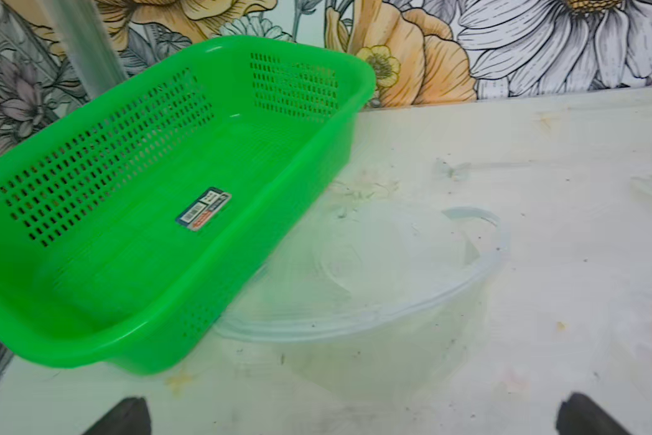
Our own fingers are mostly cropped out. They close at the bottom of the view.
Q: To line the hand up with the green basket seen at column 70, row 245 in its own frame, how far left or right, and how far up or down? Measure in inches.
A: You'd move 11 inches to the left and 6 inches down.
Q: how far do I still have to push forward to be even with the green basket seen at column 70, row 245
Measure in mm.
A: 294 millimetres more.
